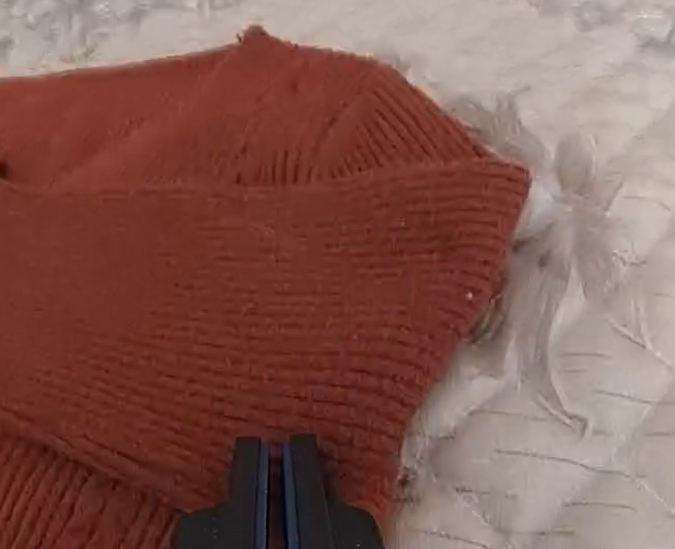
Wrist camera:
Input: Estimate depth: pixel (490, 55). (in cm) A rough figure will do. Just the number.
Output: 22
Input: Which one is farther, camera-wise: pixel (134, 539) or pixel (346, 222)?
Output: pixel (346, 222)
Input: Tell me: pixel (436, 41) or pixel (432, 428), which is nearer the camera?
Output: pixel (432, 428)
Input: camera to pixel (458, 513) distance pls
(in cm) A rough figure will do. Just the number.
Output: 12
Input: Pixel (566, 220) is how far from the camera, in cm? A rough figure will do. Just the number.
Output: 16
